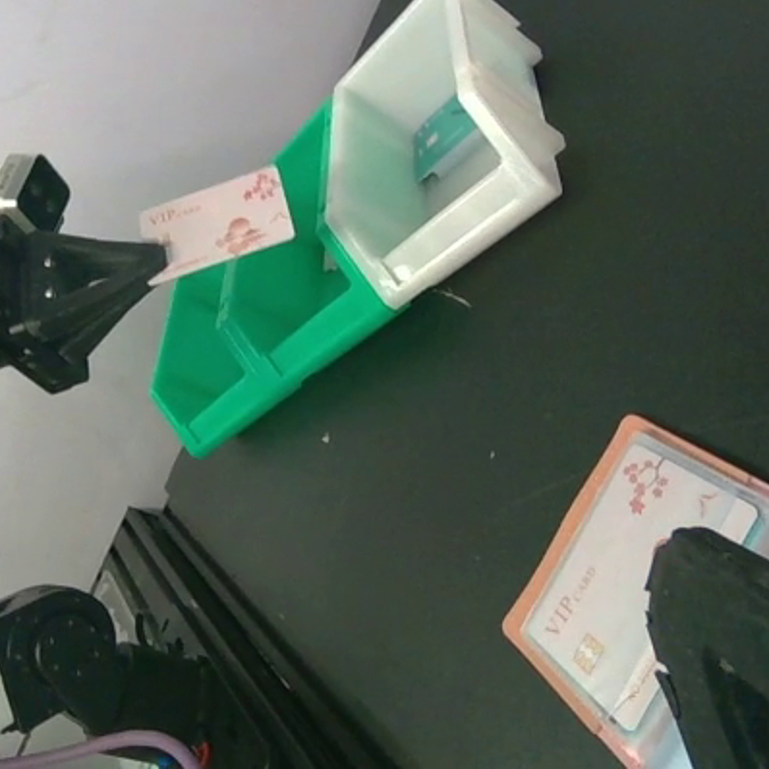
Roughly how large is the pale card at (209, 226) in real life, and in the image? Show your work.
True size ≈ 7.2 cm
Edges: (162, 242), (285, 202)
Apparent size = √((285 - 162)² + (242 - 202)²) = 129 px
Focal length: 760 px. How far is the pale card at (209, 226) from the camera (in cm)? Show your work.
Depth = focal length × true size / apparent size = 760 × 7.2 / 129 = 42.4 cm
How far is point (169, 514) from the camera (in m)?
0.70
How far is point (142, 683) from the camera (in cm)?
44.1
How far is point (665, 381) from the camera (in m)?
0.30
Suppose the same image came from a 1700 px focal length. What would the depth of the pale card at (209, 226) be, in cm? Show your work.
Depth = focal length × true size / apparent size = 1700 × 7.2 / 129 = 94.9 cm
